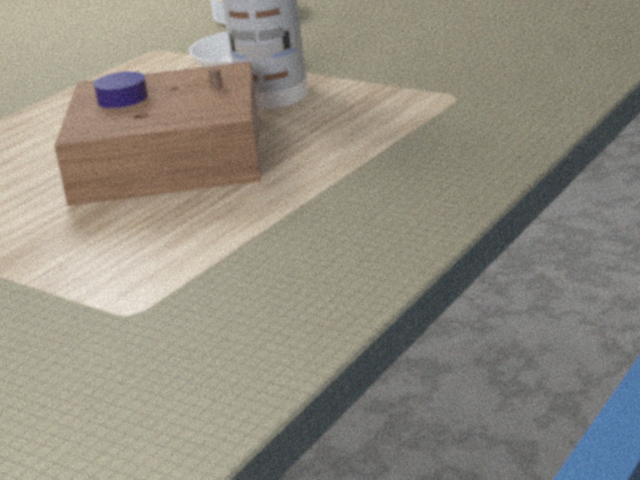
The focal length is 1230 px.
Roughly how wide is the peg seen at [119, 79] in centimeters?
4.0
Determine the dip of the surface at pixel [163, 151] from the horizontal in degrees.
90
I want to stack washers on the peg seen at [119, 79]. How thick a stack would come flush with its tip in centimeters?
1.6
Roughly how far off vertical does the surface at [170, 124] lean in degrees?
89
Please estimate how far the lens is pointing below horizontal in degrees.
27
